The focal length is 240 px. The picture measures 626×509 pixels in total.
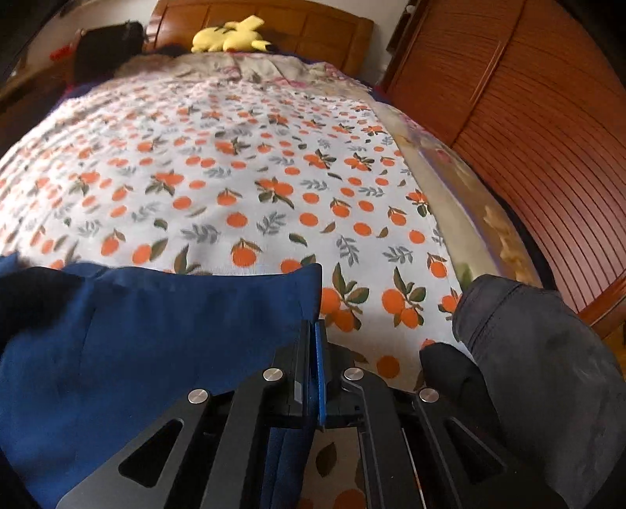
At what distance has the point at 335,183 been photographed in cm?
31.4

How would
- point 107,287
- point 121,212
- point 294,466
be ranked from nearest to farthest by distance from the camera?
point 294,466 < point 107,287 < point 121,212

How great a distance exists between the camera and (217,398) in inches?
2.63

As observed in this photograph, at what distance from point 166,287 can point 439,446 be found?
18.9cm

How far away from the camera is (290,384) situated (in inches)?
3.01

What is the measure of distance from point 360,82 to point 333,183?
4.178 ft

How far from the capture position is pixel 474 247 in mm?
276

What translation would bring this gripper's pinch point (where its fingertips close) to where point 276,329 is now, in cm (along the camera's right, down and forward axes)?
(-2.7, 0.7, 3.2)

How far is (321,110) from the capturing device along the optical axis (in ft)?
1.746

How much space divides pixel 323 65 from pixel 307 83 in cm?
41.0

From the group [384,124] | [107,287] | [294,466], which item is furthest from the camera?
[384,124]

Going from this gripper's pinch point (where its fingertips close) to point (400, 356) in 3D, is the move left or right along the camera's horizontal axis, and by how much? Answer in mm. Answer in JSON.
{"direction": "right", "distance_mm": 73}

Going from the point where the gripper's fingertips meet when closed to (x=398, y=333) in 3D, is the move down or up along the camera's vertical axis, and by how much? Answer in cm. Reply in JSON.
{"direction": "down", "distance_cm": 2.3}

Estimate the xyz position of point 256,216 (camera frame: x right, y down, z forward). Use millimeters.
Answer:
(-60, -52, 240)

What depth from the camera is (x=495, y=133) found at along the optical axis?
1.524ft

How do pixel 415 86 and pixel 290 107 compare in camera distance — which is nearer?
pixel 290 107

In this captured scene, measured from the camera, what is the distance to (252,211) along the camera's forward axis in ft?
0.799

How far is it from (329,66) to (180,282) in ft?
4.664

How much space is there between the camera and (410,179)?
34.1 centimetres

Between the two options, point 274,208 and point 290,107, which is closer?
point 274,208

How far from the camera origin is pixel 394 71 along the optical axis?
95.0 centimetres

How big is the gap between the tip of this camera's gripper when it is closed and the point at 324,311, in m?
0.069

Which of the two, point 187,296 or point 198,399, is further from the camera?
point 187,296

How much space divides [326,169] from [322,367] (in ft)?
1.020

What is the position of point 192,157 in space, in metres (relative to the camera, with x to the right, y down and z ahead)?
(-0.167, -0.150, 0.277)

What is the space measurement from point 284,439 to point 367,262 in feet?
0.588

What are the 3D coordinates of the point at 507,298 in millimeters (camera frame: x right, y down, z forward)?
(140, 23, 131)
